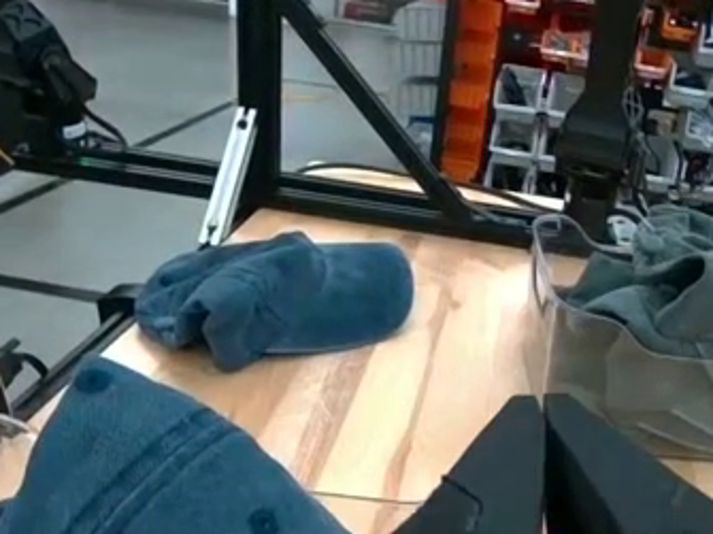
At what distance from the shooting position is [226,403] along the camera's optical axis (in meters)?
0.465

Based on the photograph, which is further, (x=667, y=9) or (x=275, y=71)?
(x=667, y=9)

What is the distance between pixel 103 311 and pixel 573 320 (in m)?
0.371

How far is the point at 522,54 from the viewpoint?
2325mm

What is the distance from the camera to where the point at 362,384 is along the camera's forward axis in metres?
0.490

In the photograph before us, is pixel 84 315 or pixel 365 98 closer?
pixel 365 98

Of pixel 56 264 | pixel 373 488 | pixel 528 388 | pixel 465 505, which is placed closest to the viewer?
pixel 465 505

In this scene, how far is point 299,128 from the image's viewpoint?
3.833m

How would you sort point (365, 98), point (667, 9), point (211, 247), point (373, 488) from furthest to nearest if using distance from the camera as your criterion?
point (667, 9) > point (365, 98) > point (211, 247) > point (373, 488)

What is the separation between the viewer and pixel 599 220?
2.280 ft

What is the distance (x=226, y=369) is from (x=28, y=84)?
43.7 centimetres

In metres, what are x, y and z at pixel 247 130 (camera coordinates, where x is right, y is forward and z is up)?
(-0.105, 0.725, 0.136)

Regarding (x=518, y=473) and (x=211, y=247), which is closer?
(x=518, y=473)

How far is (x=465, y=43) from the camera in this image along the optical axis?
2.524 m

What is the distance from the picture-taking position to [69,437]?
200mm

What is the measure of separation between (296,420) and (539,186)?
196.8 centimetres

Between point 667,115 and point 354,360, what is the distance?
75.70 inches

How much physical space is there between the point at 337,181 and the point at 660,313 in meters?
0.490

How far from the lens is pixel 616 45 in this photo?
61.7 centimetres

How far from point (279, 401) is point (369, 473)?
91 millimetres

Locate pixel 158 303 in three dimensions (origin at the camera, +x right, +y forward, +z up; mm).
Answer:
(-144, 542, -28)

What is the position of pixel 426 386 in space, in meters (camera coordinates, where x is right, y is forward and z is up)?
(0.052, 0.489, -0.086)

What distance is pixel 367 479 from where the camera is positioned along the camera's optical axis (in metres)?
0.403
